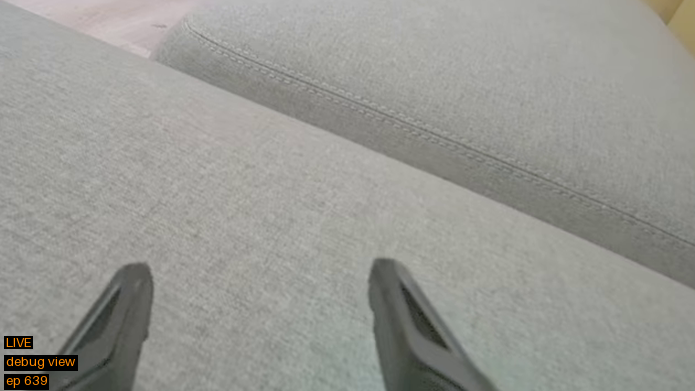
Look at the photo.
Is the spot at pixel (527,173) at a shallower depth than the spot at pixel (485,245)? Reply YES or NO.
NO
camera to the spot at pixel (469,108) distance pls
Maybe 409 mm.
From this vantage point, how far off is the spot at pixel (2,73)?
Roughly 184 mm from the viewpoint.
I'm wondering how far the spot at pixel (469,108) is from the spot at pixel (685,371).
~257 mm
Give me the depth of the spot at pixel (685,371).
It's about 180 mm away.
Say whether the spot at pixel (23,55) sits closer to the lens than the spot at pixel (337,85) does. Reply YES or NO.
YES
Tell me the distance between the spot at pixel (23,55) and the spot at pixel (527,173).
About 312 mm, straight-line.
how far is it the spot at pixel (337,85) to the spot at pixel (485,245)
About 233 mm, straight-line.
